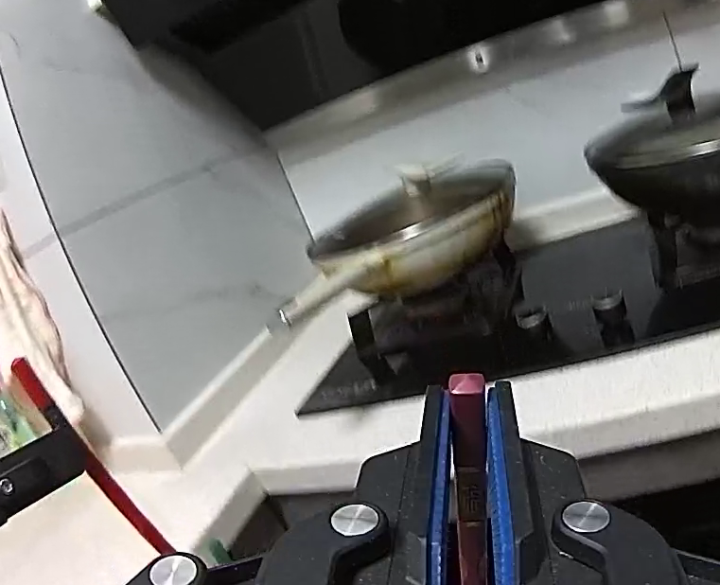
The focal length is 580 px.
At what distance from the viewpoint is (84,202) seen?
741mm

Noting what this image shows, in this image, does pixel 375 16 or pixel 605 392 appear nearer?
pixel 605 392

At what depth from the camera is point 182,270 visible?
0.884 metres

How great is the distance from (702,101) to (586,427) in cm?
43.0

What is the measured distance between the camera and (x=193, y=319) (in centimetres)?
88.1

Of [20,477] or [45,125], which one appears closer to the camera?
[20,477]

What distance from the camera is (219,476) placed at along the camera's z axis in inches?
28.06

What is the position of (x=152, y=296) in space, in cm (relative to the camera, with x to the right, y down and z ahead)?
(-30.4, 0.9, 81.9)

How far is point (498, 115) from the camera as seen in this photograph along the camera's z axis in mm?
987

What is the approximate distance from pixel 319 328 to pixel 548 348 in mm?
516

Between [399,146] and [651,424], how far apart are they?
29.34 inches

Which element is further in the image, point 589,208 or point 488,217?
point 589,208

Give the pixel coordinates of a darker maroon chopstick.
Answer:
(470, 572)

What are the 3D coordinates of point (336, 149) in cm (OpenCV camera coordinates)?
(-5.1, -27.9, 113.1)

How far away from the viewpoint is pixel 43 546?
707mm

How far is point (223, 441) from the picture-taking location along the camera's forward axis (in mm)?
809

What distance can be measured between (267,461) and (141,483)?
0.231 meters

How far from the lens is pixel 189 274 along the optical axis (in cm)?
89.7
